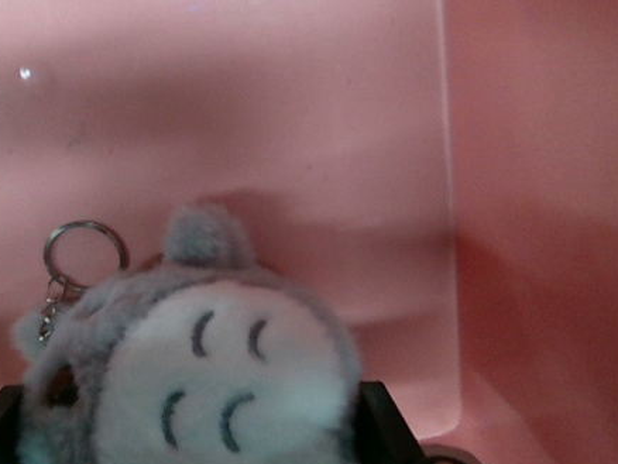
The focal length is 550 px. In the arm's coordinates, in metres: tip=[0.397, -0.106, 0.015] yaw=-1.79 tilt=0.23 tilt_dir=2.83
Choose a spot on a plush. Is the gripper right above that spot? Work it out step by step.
Plush: pixel (191, 389)
Going straight down, the gripper lands at: (198, 353)
Error right in the image ~ 0.003 m
Error up in the image ~ 0.029 m, after correcting for the viewing angle (in raw pixels, the point is below the landing spot)
Image right, in the arm's axes = (cos(yaw), sin(yaw)) = (cos(-1.79), sin(-1.79)) = (-0.217, -0.976)
Image up, in the arm's axes = (-sin(yaw), cos(yaw)) = (0.976, -0.217)
Move = error right * image right + error up * image up = 0.003 * (-0.217, -0.976) + 0.029 * (0.976, -0.217) = (0.028, -0.009) m
Goal = tip + move = (0.397, -0.106) + (0.028, -0.009) = (0.425, -0.115) m
Length of the move = sqrt(0.028**2 + (-0.009)**2) = 0.029 m
Lined up (within 0.02 m)? 0.029 >= 0.02, so no
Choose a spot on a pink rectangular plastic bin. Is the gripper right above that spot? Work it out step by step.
Pink rectangular plastic bin: pixel (407, 58)
Going straight down, the gripper lands at: (198, 353)
Error right in the image ~ 0.059 m
Error up in the image ~ 0.096 m
Image right, in the arm's axes = (cos(yaw), sin(yaw)) = (cos(-1.79), sin(-1.79)) = (-0.217, -0.976)
Image up, in the arm's axes = (-sin(yaw), cos(yaw)) = (0.976, -0.217)
Move = error right * image right + error up * image up = 0.059 * (-0.217, -0.976) + 0.096 * (0.976, -0.217) = (0.081, -0.078) m
Goal = tip + move = (0.397, -0.106) + (0.081, -0.078) = (0.478, -0.184) m
Length of the move = sqrt(0.081**2 + (-0.078)**2) = 0.112 m
Lined up (within 0.02 m)? 0.112 >= 0.02, so no
